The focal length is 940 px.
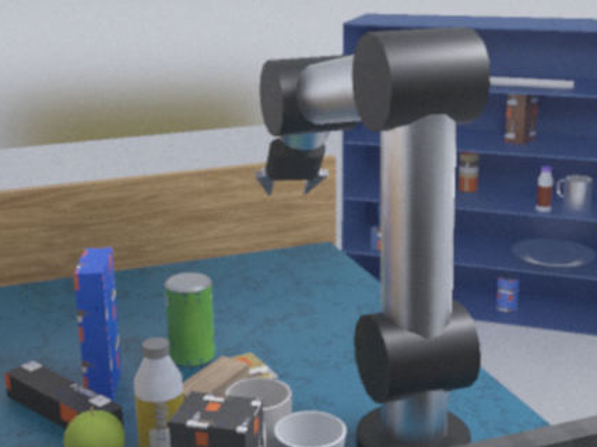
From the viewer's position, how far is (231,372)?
1236mm

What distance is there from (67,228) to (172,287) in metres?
0.42

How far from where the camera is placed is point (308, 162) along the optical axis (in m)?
1.36

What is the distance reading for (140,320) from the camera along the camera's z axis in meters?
1.49

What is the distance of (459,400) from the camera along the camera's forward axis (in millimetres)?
1241

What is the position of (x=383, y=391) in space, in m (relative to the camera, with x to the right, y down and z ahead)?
(0.094, 0.186, 1.035)

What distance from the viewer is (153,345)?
106.6 cm

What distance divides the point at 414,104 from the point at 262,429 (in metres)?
0.38

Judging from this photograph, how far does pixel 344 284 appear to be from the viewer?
63.95 inches

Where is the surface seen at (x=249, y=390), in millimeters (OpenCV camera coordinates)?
(-59, 200, 1120)

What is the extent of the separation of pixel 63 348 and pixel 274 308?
13.52 inches

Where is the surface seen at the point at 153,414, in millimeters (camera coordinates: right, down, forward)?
(-166, 218, 1071)

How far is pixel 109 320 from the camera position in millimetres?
1234

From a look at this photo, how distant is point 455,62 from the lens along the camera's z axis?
0.94 metres

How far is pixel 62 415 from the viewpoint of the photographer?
3.853 feet

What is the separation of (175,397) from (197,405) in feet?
0.33
